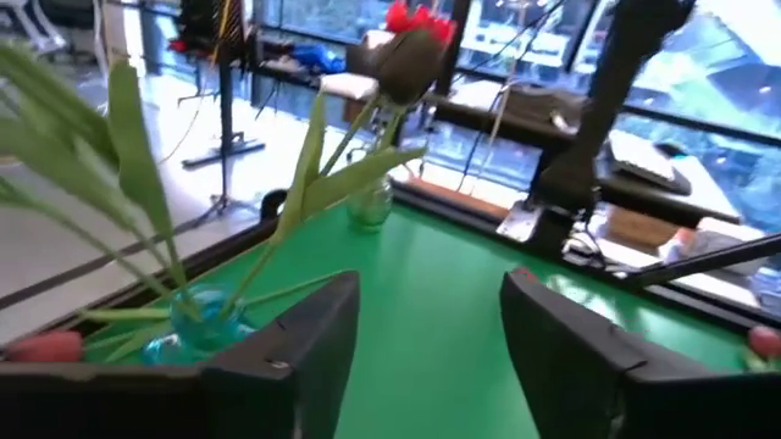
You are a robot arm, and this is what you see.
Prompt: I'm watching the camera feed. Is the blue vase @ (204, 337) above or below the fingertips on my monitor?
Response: The blue vase @ (204, 337) appears below the fingertips in the frame.

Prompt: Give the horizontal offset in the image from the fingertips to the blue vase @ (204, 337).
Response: 13.3 centimeters left to line up with the blue vase @ (204, 337).

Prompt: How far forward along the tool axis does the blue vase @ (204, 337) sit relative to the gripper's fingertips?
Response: Roughly 11.6 centimeters ahead of the tips.

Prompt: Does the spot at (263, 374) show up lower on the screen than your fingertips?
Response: Yes.

